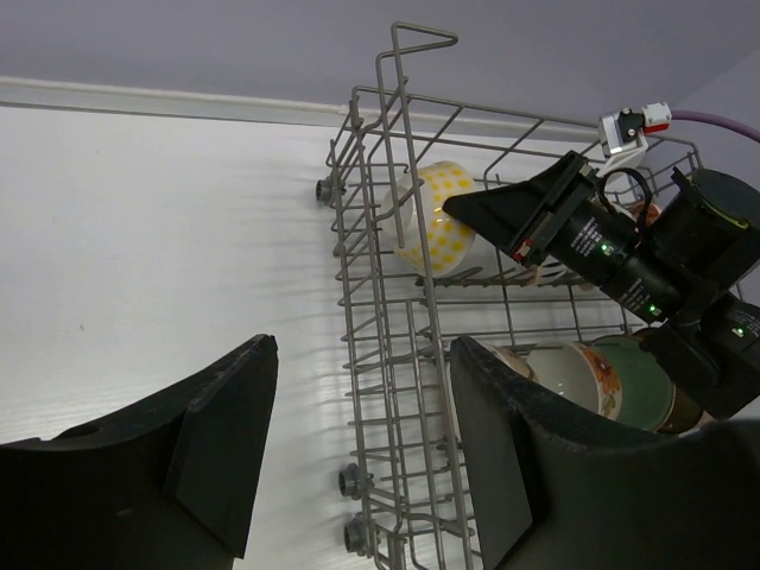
so is the yellow-dotted bowl near (444,178) left of the tool tip or what
Reply YES or NO. NO
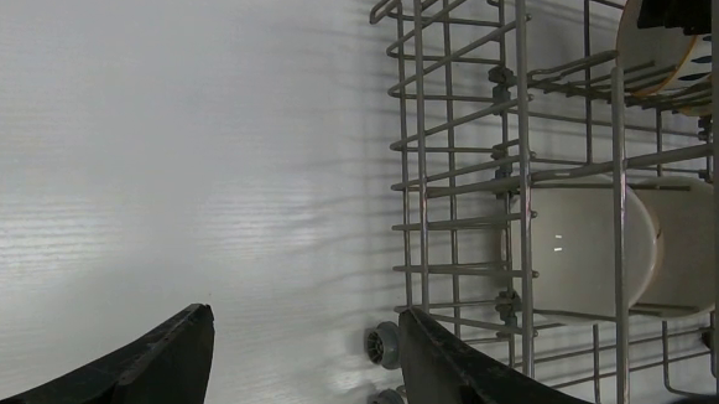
so is the bowl near (678,291) left of the tool tip or what
Reply YES or NO. NO
